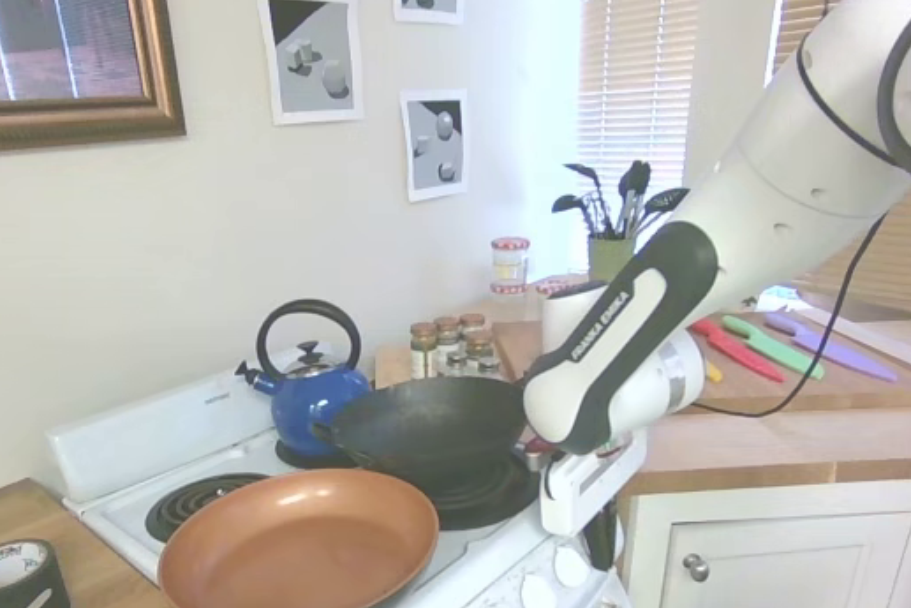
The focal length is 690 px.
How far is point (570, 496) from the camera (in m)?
0.73
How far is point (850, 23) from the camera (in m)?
0.39
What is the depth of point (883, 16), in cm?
37.7
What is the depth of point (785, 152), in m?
0.43
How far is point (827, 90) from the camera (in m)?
0.40
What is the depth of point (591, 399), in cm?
59.1
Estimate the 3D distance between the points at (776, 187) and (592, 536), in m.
0.48
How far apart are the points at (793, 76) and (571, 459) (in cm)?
41.9
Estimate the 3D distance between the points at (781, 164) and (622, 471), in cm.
44.3
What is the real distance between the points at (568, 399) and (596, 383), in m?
0.03
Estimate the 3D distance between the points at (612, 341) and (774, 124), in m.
0.18
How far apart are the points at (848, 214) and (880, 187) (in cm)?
2.2
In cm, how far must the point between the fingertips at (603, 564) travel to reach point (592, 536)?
5.0
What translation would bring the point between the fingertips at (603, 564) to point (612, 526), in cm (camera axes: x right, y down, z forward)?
0.4, -5.1, -2.0
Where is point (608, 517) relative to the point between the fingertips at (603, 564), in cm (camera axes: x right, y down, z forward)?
-0.4, -6.3, -3.0
